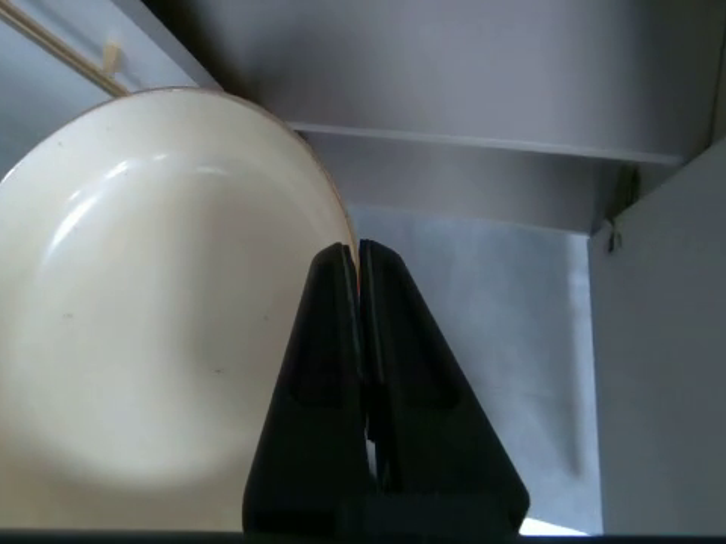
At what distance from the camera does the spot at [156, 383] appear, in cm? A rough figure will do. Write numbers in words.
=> Fifteen centimetres
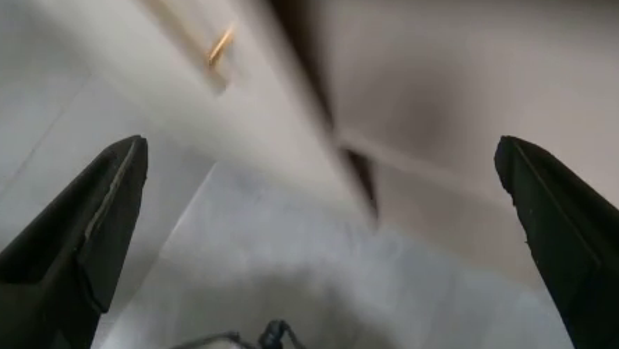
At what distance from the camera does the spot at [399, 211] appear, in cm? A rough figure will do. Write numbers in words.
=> Seventy-two centimetres
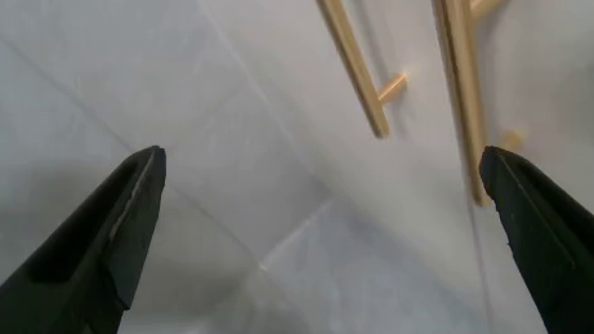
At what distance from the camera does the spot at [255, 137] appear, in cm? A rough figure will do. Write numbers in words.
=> Seventy-two centimetres
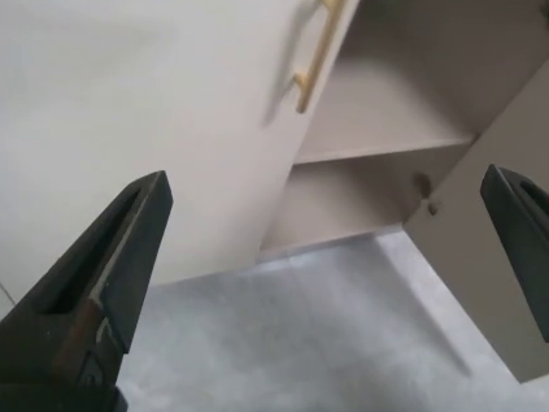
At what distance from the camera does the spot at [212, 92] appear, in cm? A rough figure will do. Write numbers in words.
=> Forty-two centimetres
